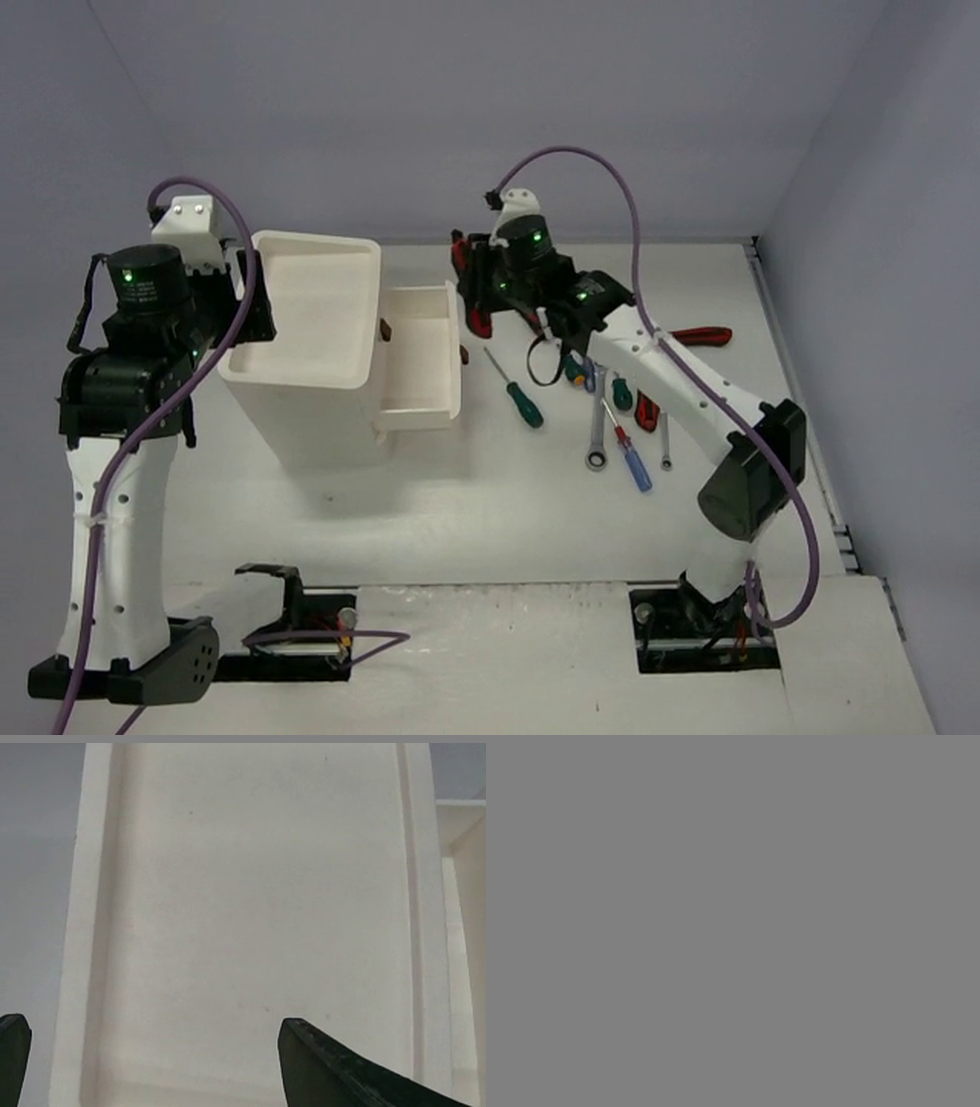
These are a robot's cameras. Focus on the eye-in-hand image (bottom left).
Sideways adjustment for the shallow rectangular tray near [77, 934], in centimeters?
left by 4 centimeters

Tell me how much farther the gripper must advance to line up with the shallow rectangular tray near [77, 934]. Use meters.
0.09 meters

